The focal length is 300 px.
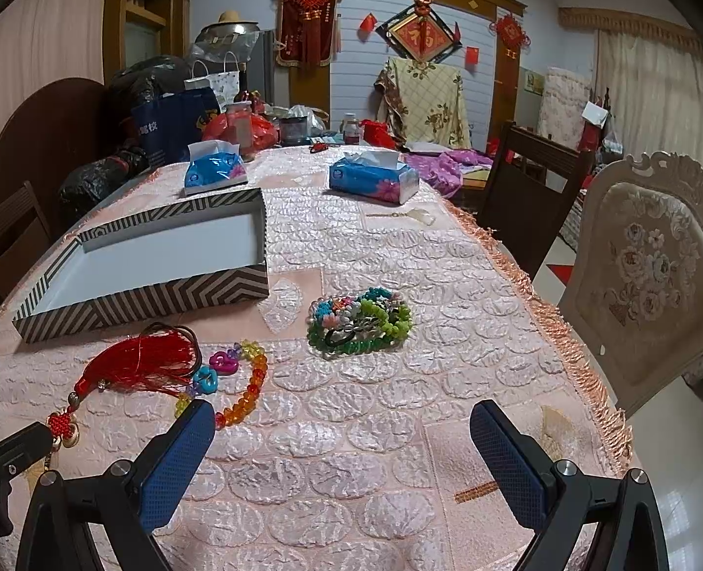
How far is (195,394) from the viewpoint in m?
0.18

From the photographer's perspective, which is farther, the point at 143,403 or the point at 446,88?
the point at 446,88

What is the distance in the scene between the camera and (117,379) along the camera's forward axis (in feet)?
0.59

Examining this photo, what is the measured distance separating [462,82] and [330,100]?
1.40 meters

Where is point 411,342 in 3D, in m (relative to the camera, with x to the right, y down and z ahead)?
(0.047, 0.044, 0.234)

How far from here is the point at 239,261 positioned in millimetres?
320

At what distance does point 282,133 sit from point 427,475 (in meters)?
0.95

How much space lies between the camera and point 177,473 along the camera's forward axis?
0.221ft

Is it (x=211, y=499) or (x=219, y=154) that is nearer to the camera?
(x=211, y=499)

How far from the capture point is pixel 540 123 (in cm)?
263.6

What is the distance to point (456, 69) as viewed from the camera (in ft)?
7.72

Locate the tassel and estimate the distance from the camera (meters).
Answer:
(138, 360), 0.189 meters

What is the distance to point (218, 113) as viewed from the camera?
81.6 cm

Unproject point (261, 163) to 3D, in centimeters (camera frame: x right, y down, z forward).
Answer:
(-22.4, -31.8, 71.1)

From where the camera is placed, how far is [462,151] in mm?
2385

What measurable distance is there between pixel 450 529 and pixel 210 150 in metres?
0.68

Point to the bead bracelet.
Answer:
(241,385)

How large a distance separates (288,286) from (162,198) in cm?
46.6

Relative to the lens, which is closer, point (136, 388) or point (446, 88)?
point (136, 388)
